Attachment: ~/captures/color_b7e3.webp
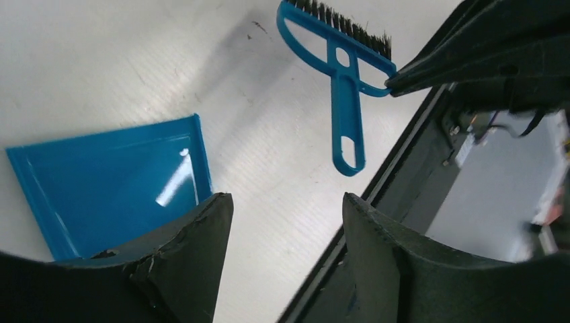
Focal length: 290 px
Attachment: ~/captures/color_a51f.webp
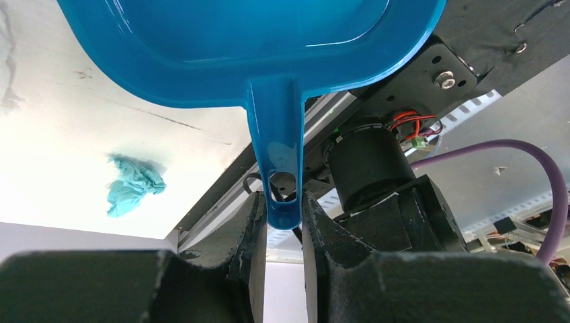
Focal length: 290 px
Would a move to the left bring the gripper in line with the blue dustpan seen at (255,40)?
Yes
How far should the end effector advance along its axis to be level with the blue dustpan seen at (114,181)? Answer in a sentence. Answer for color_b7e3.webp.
Along where the gripper points, the separation between its tips and the blue dustpan seen at (114,181) is 5.6 cm.
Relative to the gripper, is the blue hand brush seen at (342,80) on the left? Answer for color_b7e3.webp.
No
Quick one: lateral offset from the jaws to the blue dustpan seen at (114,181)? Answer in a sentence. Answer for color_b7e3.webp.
In the left-right direction, the blue dustpan seen at (114,181) is displaced from the claw by 13.8 cm left.
